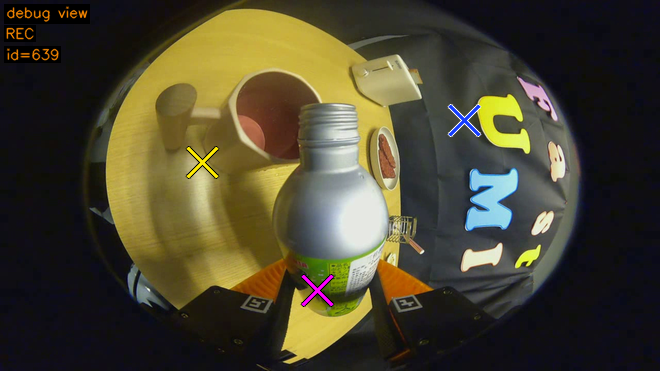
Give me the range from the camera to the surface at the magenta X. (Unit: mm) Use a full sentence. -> The estimated depth of the surface at the magenta X from the camera is 93 millimetres.
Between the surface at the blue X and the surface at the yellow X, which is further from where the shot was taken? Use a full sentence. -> Of the surface at the yellow X and the surface at the blue X, the one farther from the camera is the surface at the blue X.
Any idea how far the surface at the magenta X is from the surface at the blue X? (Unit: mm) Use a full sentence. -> Taking depth into account, the surface at the magenta X and the surface at the blue X are 871 millimetres apart.
